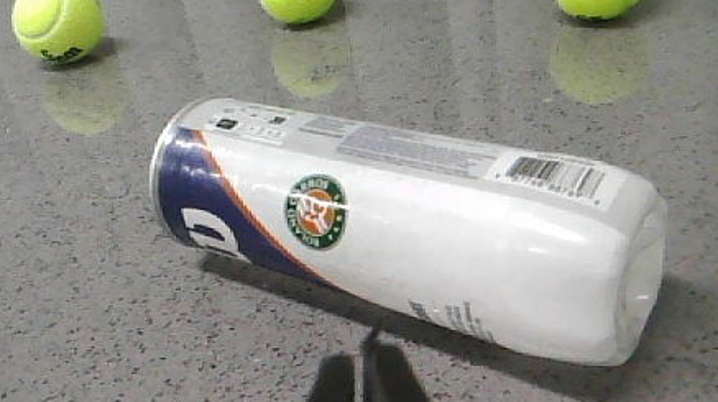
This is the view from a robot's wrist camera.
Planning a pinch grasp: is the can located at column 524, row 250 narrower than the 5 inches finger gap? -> yes
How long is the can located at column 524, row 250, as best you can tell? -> 20.8 centimetres
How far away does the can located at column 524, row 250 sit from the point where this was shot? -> 26.3 centimetres
